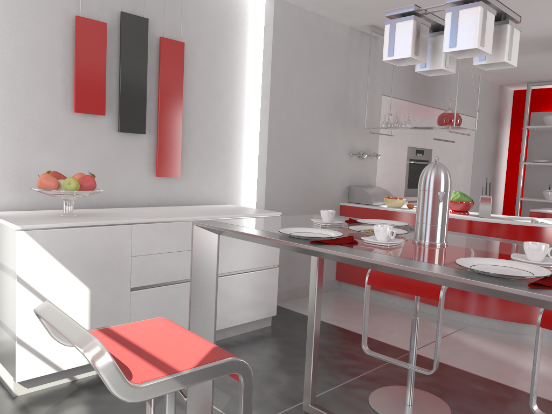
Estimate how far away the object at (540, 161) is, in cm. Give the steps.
Opposite edges: (531, 160), (551, 161)
Real span ≈ 29.6 cm
Apparent span = √((551 − 531)² + (161 − 160)²) = 20 px
Focal length ≈ 480 px
Distance = focal length × real span / apparent span = 480 × 29.6 / 20 = 710.4 cm
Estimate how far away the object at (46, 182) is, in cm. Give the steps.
Opposite edges: (36, 183), (59, 183)
Real span ≈ 12.7 cm
Apparent span = 59 − 36 = 23 px
Distance = focal length × real span / apparent span = 480 × 12.7 / 23 = 265.0 cm
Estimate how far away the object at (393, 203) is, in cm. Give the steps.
Opposite edges: (384, 201), (405, 202)
Real span ≈ 20.6 cm
Apparent span = √((405 − 384)² + (202 − 201)²) = 21 px
Distance = focal length × real span / apparent span = 480 × 20.6 / 21 = 470.9 cm
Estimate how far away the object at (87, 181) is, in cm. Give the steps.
Opposite edges: (89, 171), (89, 190)
Real span ≈ 11.0 cm
Apparent span = 190 − 171 = 19 px
Distance = focal length × real span / apparent span = 480 × 11.0 / 19 = 277.9 cm
